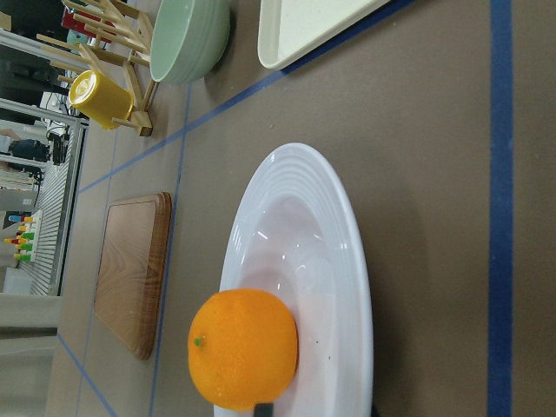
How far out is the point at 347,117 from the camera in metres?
0.267

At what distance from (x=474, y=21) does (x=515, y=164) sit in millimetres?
79

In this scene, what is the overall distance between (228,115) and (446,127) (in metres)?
0.262

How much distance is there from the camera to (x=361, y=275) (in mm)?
144

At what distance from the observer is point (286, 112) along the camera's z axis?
32.9 cm

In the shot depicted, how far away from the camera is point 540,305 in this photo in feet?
0.516

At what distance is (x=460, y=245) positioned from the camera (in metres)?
0.188

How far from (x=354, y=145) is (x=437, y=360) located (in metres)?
0.134

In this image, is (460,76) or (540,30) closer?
(540,30)

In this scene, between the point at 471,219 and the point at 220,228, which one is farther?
the point at 220,228

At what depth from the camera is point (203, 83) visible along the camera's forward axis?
0.488 m

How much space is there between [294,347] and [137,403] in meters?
0.379

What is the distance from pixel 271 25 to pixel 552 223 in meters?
0.282

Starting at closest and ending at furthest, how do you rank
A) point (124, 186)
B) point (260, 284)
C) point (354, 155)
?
point (354, 155) < point (260, 284) < point (124, 186)

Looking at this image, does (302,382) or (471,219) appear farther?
(302,382)

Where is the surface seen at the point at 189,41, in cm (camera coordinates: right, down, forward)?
(-8.8, -16.4, 39.7)

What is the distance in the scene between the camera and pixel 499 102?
0.604ft

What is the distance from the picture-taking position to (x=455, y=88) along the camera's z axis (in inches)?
8.02

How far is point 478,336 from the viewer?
174 mm

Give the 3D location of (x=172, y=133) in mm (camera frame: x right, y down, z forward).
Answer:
(-148, -103, 560)

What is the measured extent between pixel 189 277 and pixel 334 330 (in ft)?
0.861

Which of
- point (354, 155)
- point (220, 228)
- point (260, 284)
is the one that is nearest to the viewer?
point (354, 155)

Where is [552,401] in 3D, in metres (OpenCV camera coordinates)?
(0.103, 0.073, 0.149)
